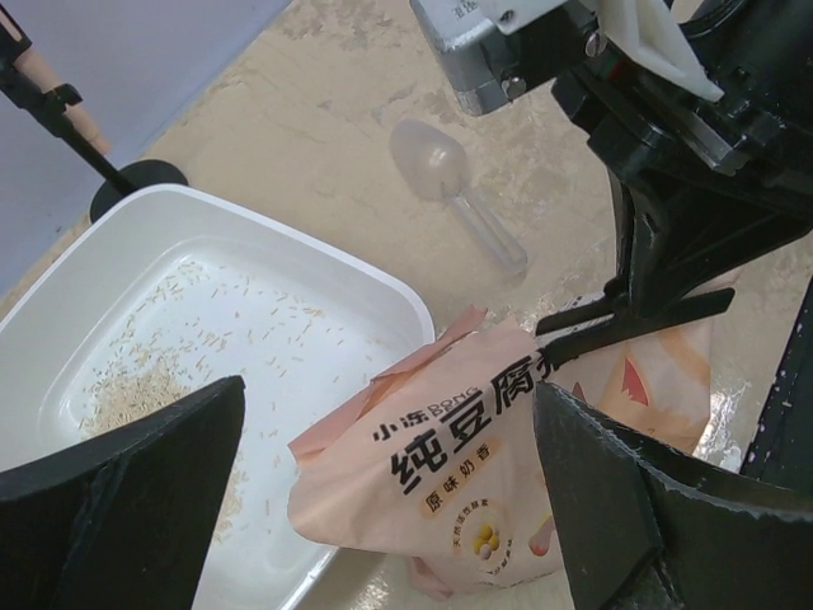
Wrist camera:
How much distance separates the camera from the litter box at (x=187, y=291)?
The camera is 498 mm from the litter box at (x=187, y=291).

How far apart are the jaw tips and the orange-pink litter bag at (x=422, y=470)?
Roughly 102 mm.

What side-to-side motion aligns the claw with the litter box at (x=187, y=291)?
Something like 220 mm left.

